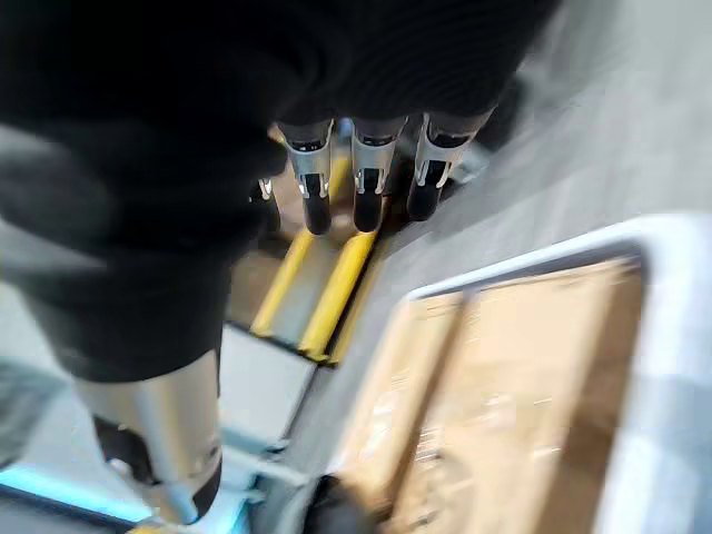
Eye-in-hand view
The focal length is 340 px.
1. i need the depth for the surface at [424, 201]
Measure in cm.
Approximately 14.6 cm
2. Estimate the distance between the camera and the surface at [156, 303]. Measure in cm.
Approximately 6.0 cm
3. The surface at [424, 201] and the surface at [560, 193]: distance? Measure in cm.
Approximately 101.1 cm
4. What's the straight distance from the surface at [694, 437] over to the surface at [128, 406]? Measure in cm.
Approximately 21.1 cm
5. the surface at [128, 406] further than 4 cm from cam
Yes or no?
Yes
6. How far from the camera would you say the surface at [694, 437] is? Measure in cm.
Approximately 13.9 cm
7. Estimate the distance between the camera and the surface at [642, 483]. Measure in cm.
Approximately 14.4 cm
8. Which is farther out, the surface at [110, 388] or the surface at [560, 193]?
The surface at [560, 193]
